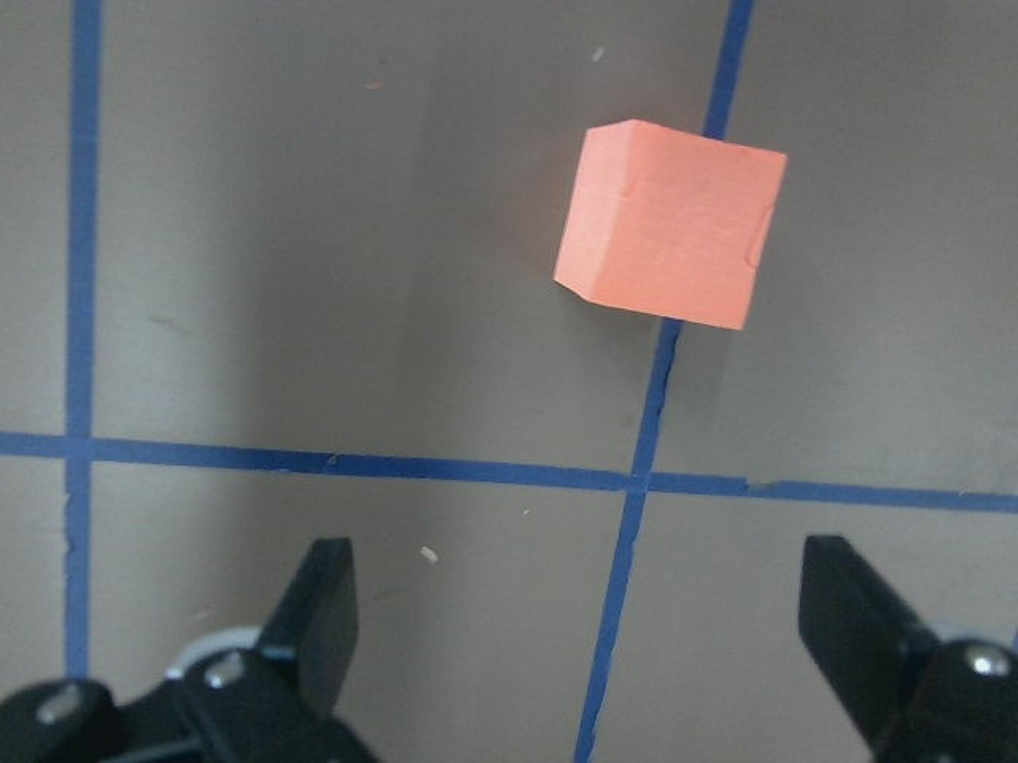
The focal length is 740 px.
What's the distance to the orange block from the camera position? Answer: 0.259 m
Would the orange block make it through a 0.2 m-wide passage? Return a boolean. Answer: True
